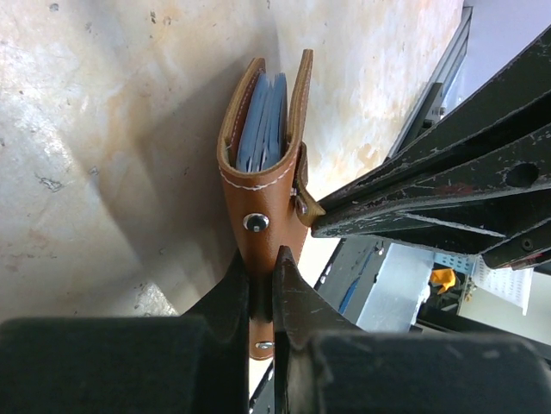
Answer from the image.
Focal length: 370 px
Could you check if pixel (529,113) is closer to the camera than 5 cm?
No.
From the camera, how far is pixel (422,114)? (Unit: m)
Around 0.421 m.
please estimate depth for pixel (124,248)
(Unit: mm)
Around 114 mm.
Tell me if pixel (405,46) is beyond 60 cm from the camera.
No.
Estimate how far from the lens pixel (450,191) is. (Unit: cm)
Around 13.4 cm.
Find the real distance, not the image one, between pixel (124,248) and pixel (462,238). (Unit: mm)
Around 147 mm.
